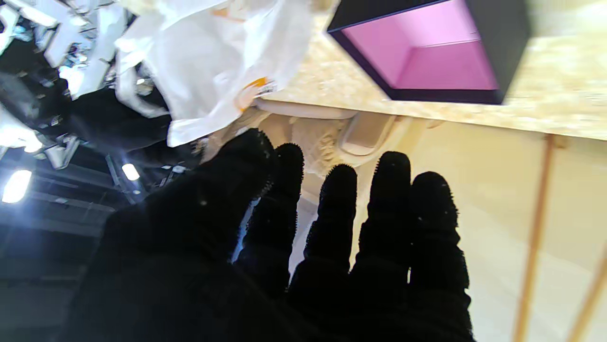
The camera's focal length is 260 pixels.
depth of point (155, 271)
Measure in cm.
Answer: 5.0 centimetres.
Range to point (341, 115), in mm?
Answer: 671 millimetres.
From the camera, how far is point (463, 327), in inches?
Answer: 3.4 inches.
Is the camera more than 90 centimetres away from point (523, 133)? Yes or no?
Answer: No.
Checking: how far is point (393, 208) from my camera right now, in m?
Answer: 0.109 metres.
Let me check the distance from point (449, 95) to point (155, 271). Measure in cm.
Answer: 29.8 centimetres.
